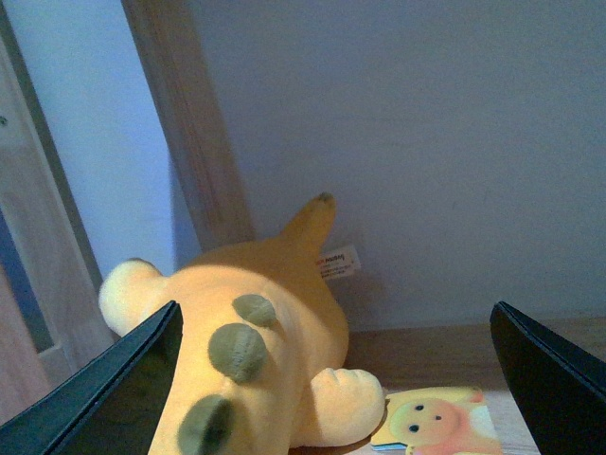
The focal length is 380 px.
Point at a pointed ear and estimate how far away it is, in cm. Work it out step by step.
Location: (308, 229)
Opposite edges: (299, 211), (329, 231)
Size in the image = √((329 - 299)² + (231 - 211)²) = 36 px
Physical size ≈ 3.2 cm
Depth = focal length × physical size / size in the image = 380 × 3.2 / 36 = 33.8 cm
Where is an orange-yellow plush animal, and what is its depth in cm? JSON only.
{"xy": [261, 388], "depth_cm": 15.8}
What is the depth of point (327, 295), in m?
0.289
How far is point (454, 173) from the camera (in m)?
0.347
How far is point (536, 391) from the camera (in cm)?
8.2
